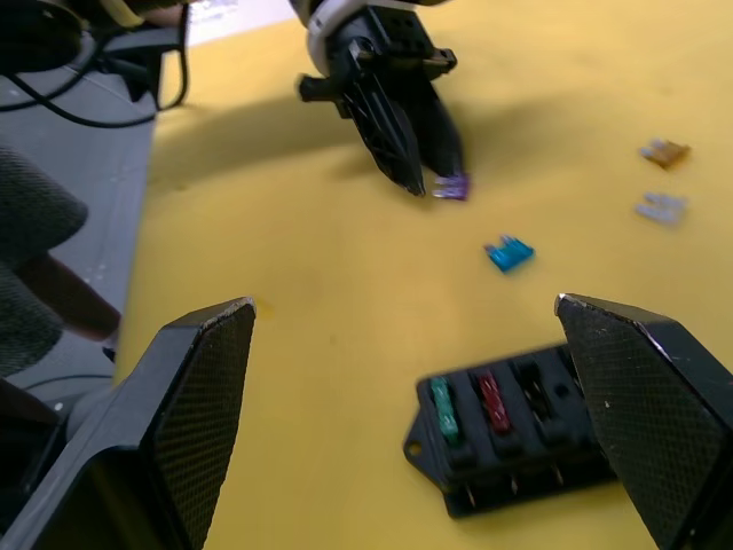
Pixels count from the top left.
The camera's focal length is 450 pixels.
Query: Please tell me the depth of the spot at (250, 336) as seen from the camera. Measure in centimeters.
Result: 10.4 cm
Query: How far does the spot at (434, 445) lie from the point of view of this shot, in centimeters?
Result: 15.9 cm
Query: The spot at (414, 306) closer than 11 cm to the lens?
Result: no
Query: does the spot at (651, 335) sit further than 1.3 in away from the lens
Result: yes
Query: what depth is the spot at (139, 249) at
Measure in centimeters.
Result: 29.2 cm
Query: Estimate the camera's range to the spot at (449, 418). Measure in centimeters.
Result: 15.7 cm
